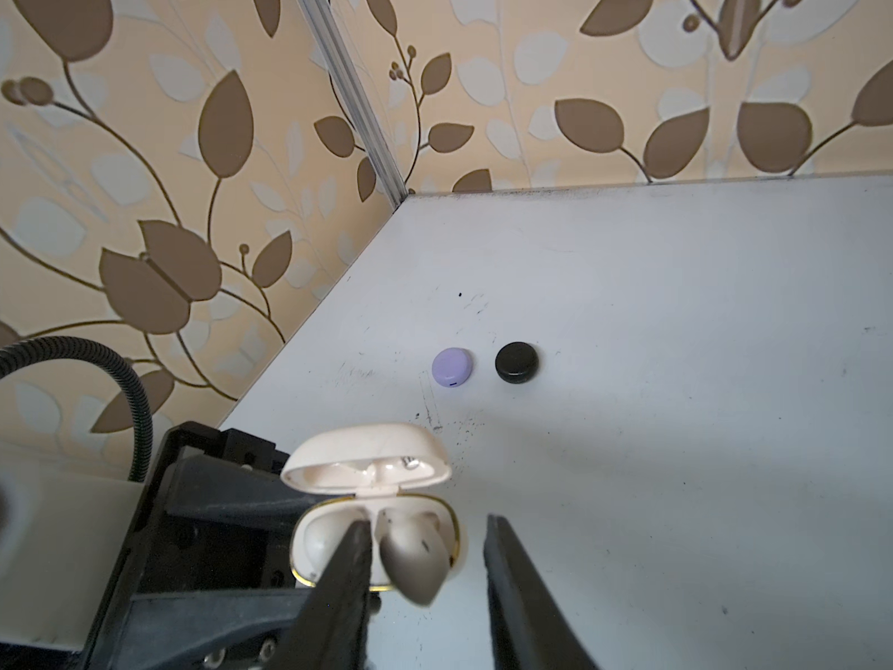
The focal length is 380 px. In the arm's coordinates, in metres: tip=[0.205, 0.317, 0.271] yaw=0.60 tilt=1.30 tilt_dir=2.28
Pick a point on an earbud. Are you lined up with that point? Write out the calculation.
Earbud: at (416, 559)
Where the gripper would land if lowered straight down: (430, 546)
Error right in the picture ≈ -0.003 m
Error up in the picture ≈ -0.003 m
Picture right, in the arm's axes = (cos(yaw), sin(yaw)) = (cos(0.60), sin(0.60)) = (0.825, 0.565)
Picture up, in the arm's axes = (-sin(yaw), cos(yaw)) = (-0.565, 0.825)
Move = error right × picture right + error up × picture up = -0.003 × (0.825, 0.565) + (-0.003) × (-0.565, 0.825) = (-0.001, -0.004) m
Target = tip + move = (0.205, 0.317) + (-0.001, -0.004) = (0.204, 0.313) m
Distance to move = √((-0.001)² + (-0.004)²) = 0.004 m
Lined up (within 0.02 m)? 0.004 < 0.02, so yes
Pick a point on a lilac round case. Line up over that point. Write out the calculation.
Lilac round case: at (453, 364)
Where the gripper would land if lowered straight down: (430, 546)
Error right in the picture ≈ -0.055 m (measured in the arm's xy plane; from this camera angle, the point appears right of the landing spot)
Error up in the picture ≈ 0.268 m
Picture right, in the arm's axes = (cos(yaw), sin(yaw)) = (cos(0.60), sin(0.60)) = (0.825, 0.565)
Picture up, in the arm's axes = (-sin(yaw), cos(yaw)) = (-0.565, 0.825)
Move = error right × picture right + error up × picture up = -0.055 × (0.825, 0.565) + 0.268 × (-0.565, 0.825) = (-0.197, 0.190) m
Target = tip + move = (0.205, 0.317) + (-0.197, 0.190) = (0.008, 0.507) m
Distance to move = √((-0.197)² + 0.190²) = 0.274 m
Lined up already (within 0.02 m)? 0.274 ≥ 0.02, so no
